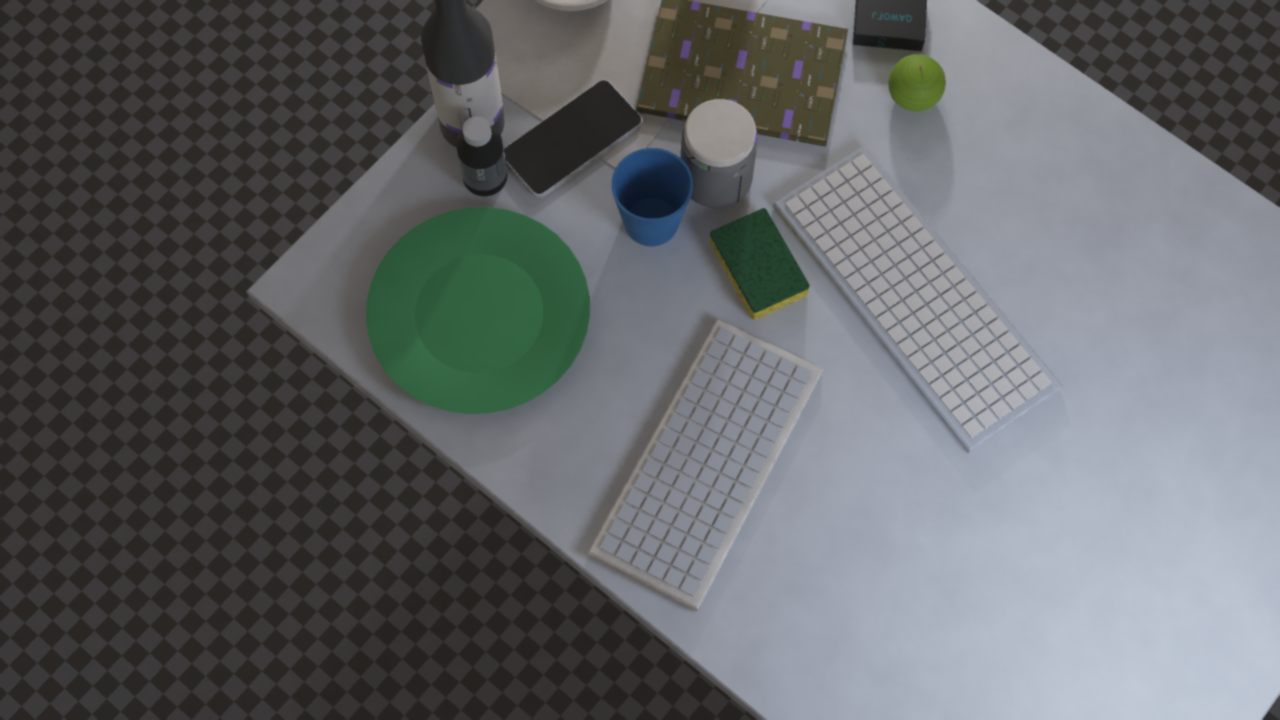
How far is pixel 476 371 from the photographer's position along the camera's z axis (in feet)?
6.217

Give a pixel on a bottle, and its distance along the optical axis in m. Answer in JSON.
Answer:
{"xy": [481, 157], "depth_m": 1.897}

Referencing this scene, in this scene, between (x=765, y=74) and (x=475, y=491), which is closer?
(x=765, y=74)

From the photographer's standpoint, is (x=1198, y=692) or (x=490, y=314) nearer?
(x=1198, y=692)

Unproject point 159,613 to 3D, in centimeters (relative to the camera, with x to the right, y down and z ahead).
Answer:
(-69.1, 36.5, 248.7)

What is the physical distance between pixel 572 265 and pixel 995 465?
1.680 feet

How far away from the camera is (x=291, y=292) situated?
1.932m

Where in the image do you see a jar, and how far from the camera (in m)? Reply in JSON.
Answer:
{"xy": [719, 152], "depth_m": 1.869}

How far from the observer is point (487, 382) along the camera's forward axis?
1.886 metres

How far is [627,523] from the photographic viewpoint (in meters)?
1.823

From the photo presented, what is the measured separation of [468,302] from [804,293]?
37.4 cm

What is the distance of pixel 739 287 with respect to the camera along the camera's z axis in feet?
6.265

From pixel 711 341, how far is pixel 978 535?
0.354 metres

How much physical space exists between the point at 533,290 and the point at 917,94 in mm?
491

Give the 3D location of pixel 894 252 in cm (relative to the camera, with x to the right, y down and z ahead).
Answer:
(28.5, -12.0, 193.3)

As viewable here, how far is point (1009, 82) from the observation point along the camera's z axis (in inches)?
79.96

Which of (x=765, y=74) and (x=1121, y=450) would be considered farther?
(x=765, y=74)

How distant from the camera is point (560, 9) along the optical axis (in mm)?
2021

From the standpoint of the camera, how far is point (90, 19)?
9.320 ft
